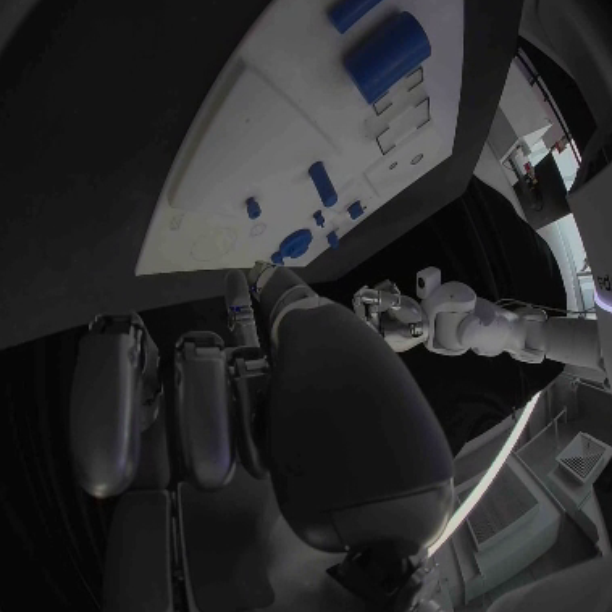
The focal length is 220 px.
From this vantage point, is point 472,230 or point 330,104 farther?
point 472,230

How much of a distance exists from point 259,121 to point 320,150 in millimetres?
76

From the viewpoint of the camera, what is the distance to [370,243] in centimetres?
62.7

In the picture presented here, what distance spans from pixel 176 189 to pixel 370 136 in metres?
0.188

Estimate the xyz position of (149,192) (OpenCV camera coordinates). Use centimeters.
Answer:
(-12.5, -7.7, 14.1)

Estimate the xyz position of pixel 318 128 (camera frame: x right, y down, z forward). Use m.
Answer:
(0.013, -0.127, 0.172)

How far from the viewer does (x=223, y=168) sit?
0.147m

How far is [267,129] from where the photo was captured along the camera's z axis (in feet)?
0.458

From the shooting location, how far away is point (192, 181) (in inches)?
5.43

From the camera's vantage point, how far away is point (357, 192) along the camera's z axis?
1.047 ft

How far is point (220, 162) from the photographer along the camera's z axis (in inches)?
5.52

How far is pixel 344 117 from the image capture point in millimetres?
177

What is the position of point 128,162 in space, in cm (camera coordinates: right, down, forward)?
(-12.1, -8.4, 10.9)

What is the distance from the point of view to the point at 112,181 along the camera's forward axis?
109mm

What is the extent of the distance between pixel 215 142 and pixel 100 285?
7.29 inches

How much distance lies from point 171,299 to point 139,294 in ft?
0.214

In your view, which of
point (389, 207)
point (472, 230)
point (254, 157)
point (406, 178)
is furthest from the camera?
point (472, 230)

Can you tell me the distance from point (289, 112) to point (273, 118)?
13mm

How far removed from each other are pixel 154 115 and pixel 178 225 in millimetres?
97

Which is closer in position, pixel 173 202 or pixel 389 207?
pixel 173 202

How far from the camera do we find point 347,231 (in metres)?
0.444

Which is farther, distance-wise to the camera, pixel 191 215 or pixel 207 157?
pixel 191 215

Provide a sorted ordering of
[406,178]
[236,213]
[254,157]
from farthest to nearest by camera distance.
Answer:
[406,178] > [236,213] > [254,157]
